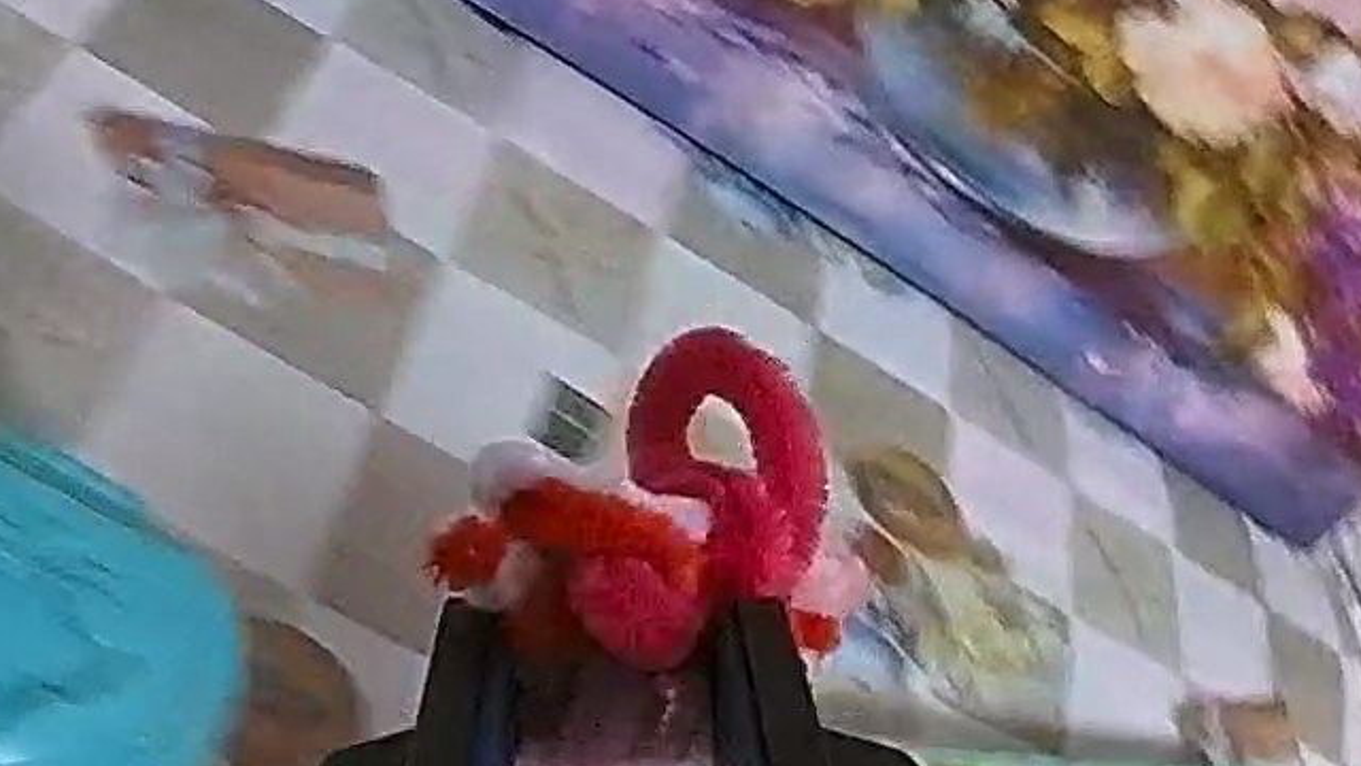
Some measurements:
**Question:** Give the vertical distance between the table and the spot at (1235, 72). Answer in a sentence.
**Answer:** The spot at (1235, 72) is 143 mm above the table.

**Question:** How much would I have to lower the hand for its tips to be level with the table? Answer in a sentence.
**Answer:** The fingertips are 182 mm off the table.

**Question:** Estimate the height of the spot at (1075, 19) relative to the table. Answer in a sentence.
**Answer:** The spot at (1075, 19) is 120 mm above the table.

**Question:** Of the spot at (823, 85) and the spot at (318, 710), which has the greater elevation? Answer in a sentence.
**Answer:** The one that's higher is the spot at (823, 85).

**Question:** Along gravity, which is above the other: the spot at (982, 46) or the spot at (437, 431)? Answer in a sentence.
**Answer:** The one that's higher is the spot at (982, 46).

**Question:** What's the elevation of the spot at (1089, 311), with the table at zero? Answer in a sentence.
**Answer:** Relative to the table, the height of the spot at (1089, 311) is 33 mm.

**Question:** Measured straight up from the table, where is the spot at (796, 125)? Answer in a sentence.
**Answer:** Relative to the table, the height of the spot at (796, 125) is 28 mm.

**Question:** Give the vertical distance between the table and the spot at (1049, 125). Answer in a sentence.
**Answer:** Measured up from the table, the spot at (1049, 125) is at 83 mm.

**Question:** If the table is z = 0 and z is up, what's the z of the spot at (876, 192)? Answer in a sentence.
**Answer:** The spot at (876, 192) is 24 mm above the table.

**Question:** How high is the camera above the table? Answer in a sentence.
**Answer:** The camera is 291 mm above the table.

